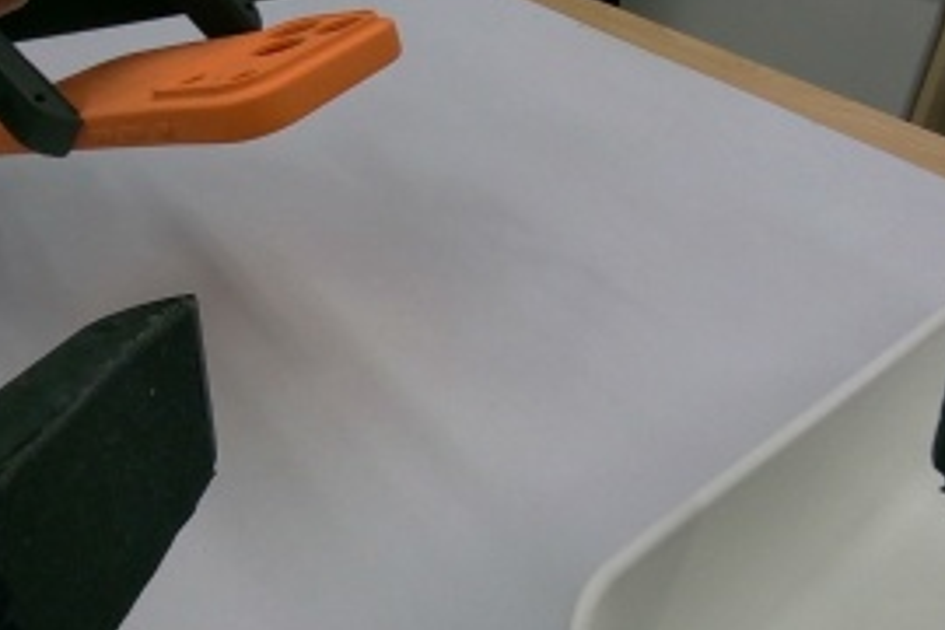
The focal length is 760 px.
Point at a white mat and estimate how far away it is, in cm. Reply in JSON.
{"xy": [463, 288], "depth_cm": 32.8}
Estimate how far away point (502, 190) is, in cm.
39.4
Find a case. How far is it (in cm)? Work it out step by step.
Pixel: (197, 75)
Endpoints: (80, 119), (395, 53)
Size in pixels = √((395 - 80)² + (119 - 53)²) = 322 px
True size ≈ 9.2 cm
Distance = focal length · true size / size in pixels = 760 · 9.2 / 322 = 21.7 cm
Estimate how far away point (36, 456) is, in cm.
6.0
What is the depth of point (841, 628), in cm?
20.7
